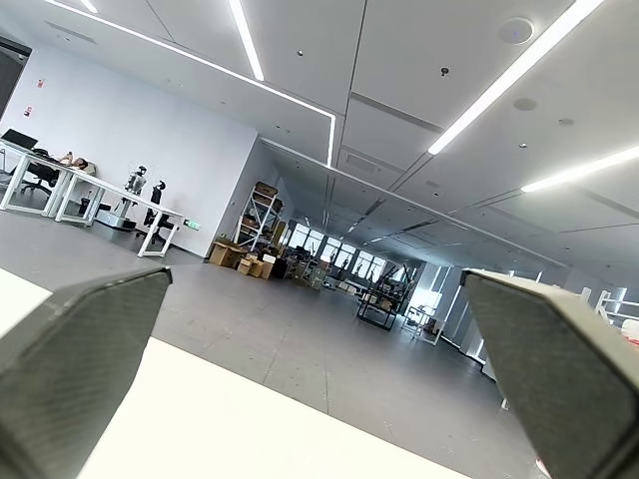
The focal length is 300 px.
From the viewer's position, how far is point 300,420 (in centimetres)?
41.0

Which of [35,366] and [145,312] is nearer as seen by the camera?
[35,366]

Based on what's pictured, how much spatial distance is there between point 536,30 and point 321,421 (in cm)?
244.6

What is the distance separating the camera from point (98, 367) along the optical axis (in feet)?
0.20

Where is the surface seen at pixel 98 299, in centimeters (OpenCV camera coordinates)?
(-4.5, 0.9, 6.1)

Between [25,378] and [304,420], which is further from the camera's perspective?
[304,420]

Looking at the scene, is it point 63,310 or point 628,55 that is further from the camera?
point 628,55

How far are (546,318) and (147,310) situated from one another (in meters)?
0.09

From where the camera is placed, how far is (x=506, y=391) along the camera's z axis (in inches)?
2.92

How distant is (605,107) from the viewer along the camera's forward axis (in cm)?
205.7

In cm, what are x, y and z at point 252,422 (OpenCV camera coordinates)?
(-8.0, 19.9, 36.4)

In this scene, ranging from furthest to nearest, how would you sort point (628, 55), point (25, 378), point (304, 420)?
point (628, 55) → point (304, 420) → point (25, 378)

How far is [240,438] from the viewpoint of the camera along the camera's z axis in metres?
0.33

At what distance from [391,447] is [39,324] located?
488 millimetres

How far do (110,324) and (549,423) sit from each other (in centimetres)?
9.4

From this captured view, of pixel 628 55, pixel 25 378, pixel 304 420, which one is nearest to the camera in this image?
pixel 25 378

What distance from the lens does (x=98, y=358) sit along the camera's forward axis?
6.2cm

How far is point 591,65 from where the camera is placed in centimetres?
184.5

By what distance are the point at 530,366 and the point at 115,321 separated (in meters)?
0.09

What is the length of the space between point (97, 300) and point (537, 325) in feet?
0.29

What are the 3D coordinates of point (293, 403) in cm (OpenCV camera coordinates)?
(-3.7, 21.4, 44.3)

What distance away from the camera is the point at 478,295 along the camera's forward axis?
0.09m

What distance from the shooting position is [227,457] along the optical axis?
297mm
